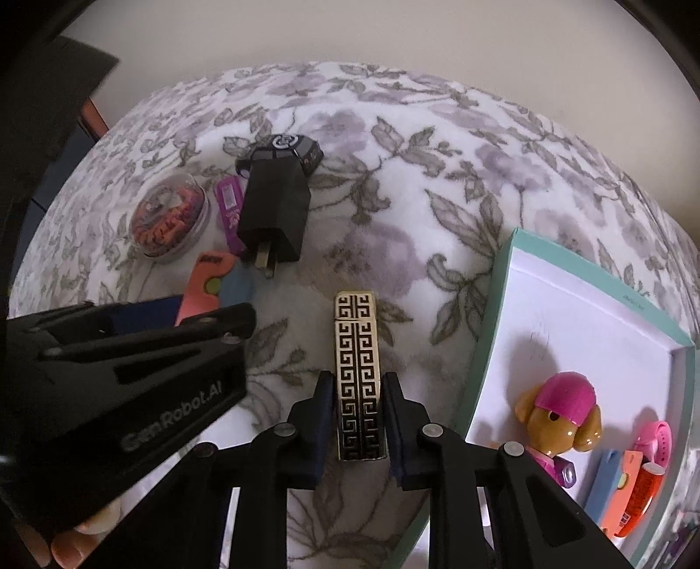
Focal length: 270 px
Point column 485, row 202 has a depth from the camera of 0.16 m.
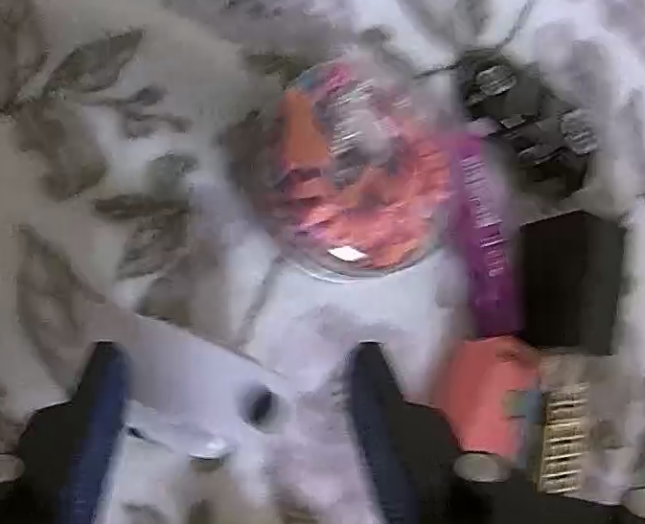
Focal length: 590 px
Point column 511, row 512 has a depth from the camera of 0.07 m.
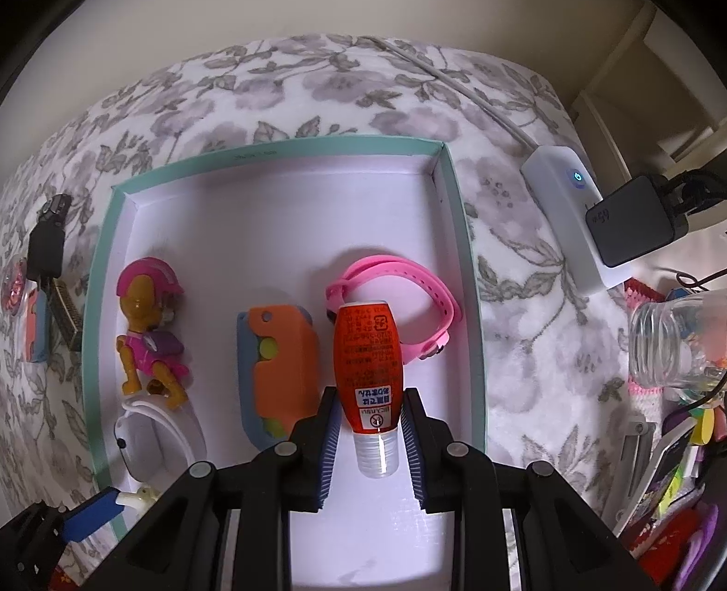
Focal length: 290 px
Point column 279, row 124 has a depth from the camera of 0.19 m.
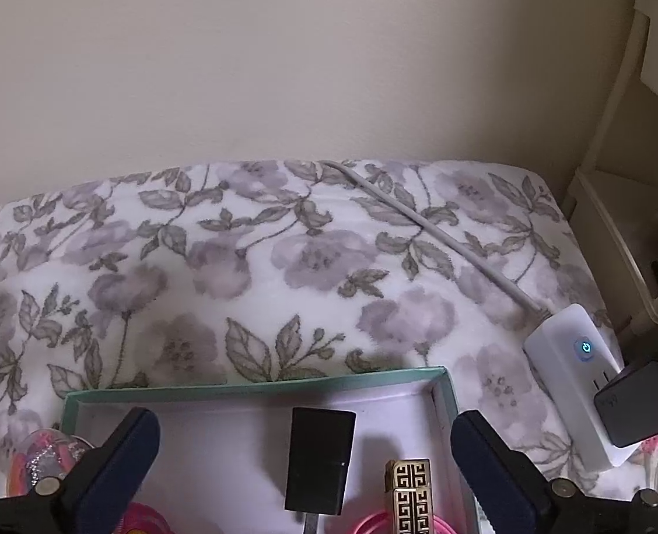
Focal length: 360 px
Point column 180, row 343 has a depth from the camera of 0.23 m.
